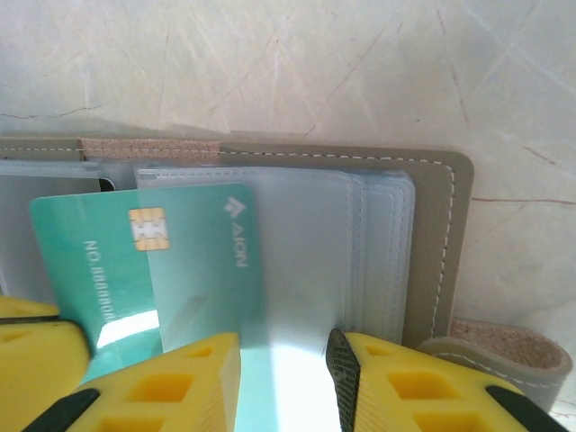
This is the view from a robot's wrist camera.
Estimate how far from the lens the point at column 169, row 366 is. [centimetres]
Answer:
7.1 cm
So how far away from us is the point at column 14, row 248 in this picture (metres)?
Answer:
0.120 m
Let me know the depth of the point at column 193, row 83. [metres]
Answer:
0.089 m
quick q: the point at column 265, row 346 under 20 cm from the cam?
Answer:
Yes
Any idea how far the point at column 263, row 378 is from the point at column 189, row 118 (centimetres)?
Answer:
7.4 cm
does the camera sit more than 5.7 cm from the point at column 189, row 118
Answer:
Yes
